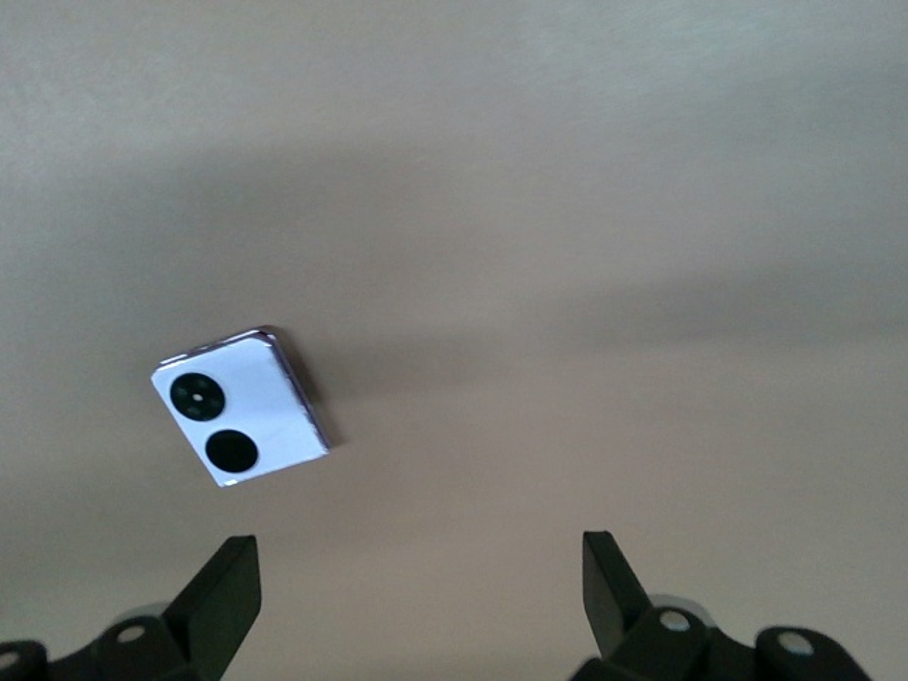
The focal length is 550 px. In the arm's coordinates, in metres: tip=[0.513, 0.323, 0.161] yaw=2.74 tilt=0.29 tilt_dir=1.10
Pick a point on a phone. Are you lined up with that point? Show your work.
Phone: at (240, 406)
Where the gripper would land: (440, 336)
Offset right in the image ≈ -0.113 m
Offset up in the image ≈ -0.034 m
Image right, in the arm's axes = (cos(yaw), sin(yaw)) = (cos(2.74), sin(2.74)) = (-0.920, 0.391)
Image up, in the arm's axes = (-sin(yaw), cos(yaw)) = (-0.391, -0.920)
Move = offset right × image right + offset up × image up = -0.113 × (-0.920, 0.391) + (-0.034) × (-0.391, -0.920) = (0.117, -0.013) m
Target = tip + move = (0.513, 0.323) + (0.117, -0.013) = (0.630, 0.310) m
Length of the move = √(0.117² + (-0.013)²) = 0.118 m
Lined up (within 0.02 m)? 0.118 ≥ 0.02, so no
